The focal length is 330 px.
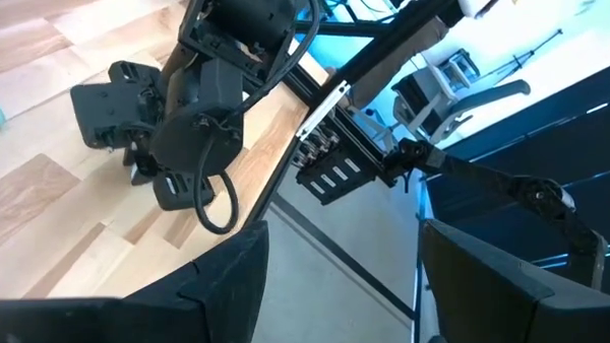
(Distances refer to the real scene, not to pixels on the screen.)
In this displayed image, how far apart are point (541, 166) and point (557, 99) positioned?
1.914 ft

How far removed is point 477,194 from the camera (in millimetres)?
2403

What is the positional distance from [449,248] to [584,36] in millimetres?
4808

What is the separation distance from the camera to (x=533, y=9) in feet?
12.154

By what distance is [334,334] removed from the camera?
1503 millimetres

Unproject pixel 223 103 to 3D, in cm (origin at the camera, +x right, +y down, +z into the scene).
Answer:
(-5.6, -4.7, 22.8)

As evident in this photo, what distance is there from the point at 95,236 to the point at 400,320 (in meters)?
1.872

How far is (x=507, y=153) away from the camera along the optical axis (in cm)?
237.6

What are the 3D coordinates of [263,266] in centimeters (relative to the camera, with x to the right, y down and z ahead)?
(-1.2, 2.8, 9.6)

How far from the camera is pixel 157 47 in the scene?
0.528 meters

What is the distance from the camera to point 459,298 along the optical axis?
0.262 ft

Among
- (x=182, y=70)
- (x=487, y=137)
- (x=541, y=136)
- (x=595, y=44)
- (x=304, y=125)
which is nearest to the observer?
(x=182, y=70)

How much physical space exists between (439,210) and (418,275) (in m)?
0.626

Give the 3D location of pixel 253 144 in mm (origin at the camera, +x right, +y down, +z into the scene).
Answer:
(-88, -46, 571)

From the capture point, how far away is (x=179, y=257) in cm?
39.7

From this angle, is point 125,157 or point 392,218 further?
point 392,218

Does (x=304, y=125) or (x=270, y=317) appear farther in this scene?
(x=270, y=317)

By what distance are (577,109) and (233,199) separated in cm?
266.5

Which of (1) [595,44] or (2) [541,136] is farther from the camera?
(1) [595,44]

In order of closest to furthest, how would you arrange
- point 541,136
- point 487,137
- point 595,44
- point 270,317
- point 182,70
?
point 182,70, point 270,317, point 541,136, point 487,137, point 595,44

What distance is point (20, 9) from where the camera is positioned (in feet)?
1.352

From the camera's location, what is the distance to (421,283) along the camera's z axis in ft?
7.159

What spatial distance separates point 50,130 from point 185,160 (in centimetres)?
22.6
